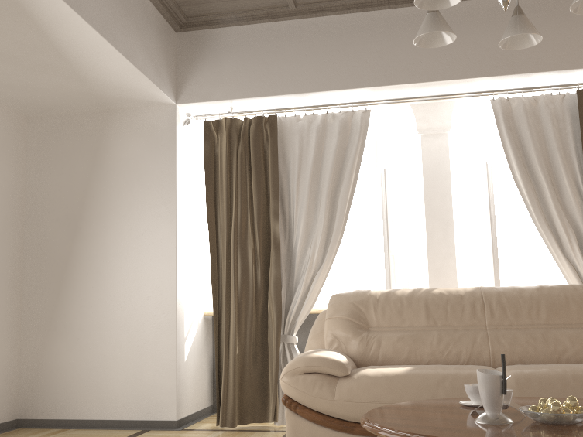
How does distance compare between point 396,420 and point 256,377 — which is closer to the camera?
point 396,420

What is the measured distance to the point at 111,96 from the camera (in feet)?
15.6

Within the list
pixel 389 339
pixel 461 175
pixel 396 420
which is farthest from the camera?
pixel 461 175

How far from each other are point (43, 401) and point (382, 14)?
3640mm

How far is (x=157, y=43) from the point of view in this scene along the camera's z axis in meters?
4.65

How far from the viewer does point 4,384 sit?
470 centimetres

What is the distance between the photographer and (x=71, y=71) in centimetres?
426

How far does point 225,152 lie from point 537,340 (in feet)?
8.01

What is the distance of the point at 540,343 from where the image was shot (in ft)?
12.1

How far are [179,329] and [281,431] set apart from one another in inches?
39.2

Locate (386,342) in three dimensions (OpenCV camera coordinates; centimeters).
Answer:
(53, 69, 383)

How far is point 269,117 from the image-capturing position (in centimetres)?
497

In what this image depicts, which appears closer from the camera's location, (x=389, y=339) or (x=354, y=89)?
(x=389, y=339)

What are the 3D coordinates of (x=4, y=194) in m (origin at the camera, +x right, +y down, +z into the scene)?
(-2.05, -0.17, 4.82)

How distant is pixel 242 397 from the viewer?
187 inches

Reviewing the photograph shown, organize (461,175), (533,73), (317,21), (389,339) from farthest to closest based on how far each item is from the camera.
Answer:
(461,175)
(317,21)
(533,73)
(389,339)

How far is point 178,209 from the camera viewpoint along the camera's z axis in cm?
492

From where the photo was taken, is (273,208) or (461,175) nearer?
(273,208)

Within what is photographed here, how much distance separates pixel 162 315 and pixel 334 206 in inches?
56.3

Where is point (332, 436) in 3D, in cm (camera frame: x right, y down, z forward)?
(20, 105, 333)

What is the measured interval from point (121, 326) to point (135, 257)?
1.63 ft

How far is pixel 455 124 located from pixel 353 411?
9.74 ft

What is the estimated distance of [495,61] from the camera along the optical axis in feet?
15.2
